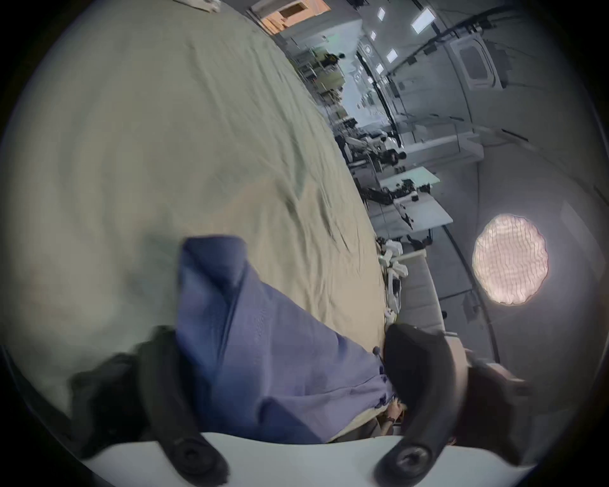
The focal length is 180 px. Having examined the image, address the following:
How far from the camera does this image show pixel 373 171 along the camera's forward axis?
3.693m

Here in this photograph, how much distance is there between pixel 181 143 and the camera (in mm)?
95

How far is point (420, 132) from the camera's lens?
5273 millimetres

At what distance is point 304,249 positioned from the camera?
216mm

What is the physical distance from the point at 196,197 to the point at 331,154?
1.977 feet

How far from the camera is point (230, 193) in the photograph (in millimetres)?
131

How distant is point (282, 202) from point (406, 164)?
659.0cm

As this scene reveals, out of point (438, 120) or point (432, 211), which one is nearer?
point (432, 211)

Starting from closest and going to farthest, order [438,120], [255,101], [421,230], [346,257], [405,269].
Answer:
[255,101]
[346,257]
[405,269]
[421,230]
[438,120]

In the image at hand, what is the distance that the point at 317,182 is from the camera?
12.97 inches

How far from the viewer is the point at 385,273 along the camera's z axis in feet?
3.546

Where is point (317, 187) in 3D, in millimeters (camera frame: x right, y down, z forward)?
(22, -105, 321)

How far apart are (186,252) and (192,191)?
0.042m

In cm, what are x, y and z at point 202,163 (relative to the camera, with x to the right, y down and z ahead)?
(-7.6, -6.0, 11.0)

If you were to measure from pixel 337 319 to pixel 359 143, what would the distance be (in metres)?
4.159

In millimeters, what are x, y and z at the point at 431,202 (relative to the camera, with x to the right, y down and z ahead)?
(2615, -868, 3049)

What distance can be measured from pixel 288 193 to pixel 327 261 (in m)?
0.118

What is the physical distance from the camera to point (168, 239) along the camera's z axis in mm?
81

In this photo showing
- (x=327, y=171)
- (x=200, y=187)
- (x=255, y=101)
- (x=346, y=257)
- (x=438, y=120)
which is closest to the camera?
(x=200, y=187)

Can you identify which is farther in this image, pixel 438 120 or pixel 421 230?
pixel 438 120

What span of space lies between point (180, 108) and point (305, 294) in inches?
8.47

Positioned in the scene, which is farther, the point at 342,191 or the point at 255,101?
the point at 342,191

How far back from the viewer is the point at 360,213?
81.3 centimetres
